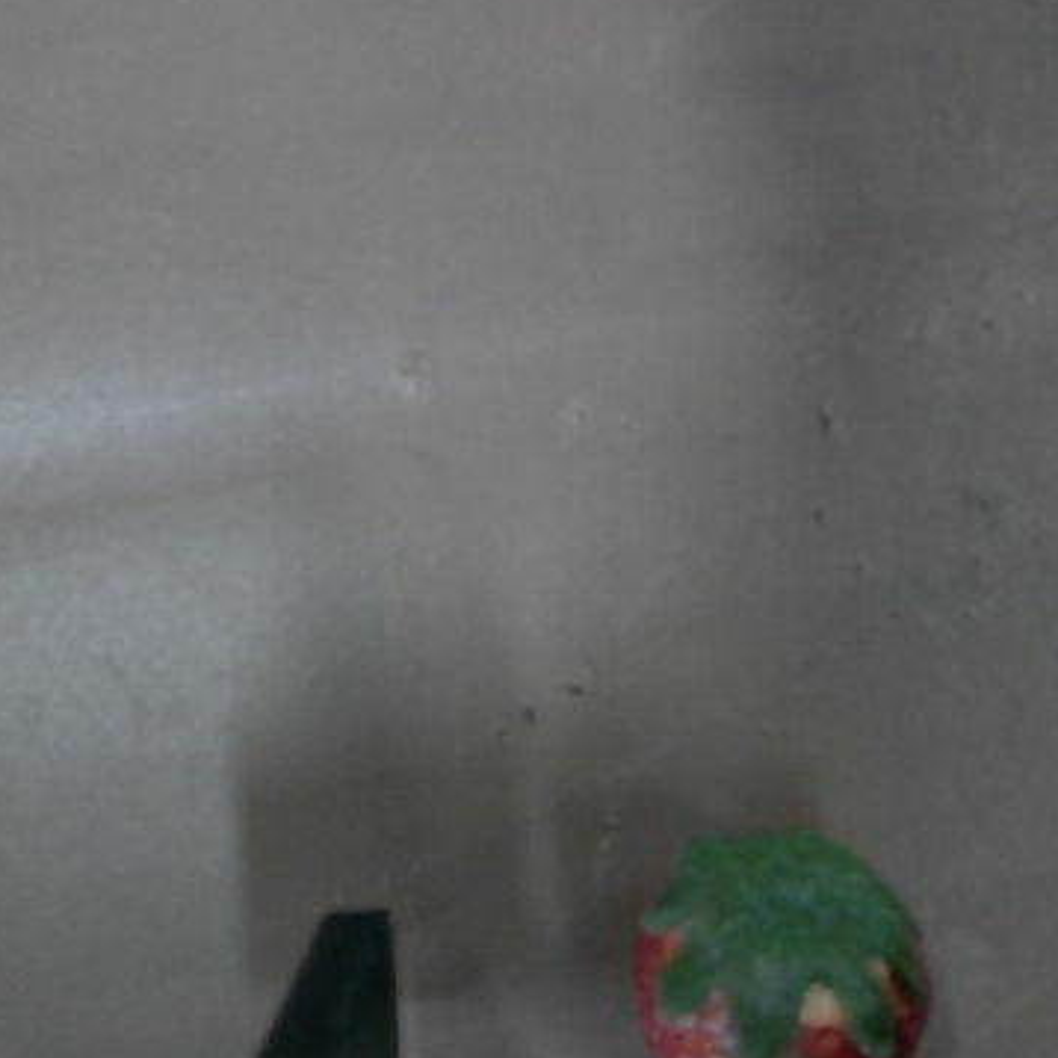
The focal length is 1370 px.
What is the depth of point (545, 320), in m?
0.143
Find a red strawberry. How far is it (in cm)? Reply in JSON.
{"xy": [781, 988], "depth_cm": 12.7}
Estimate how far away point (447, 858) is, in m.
0.148
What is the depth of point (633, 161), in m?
0.143
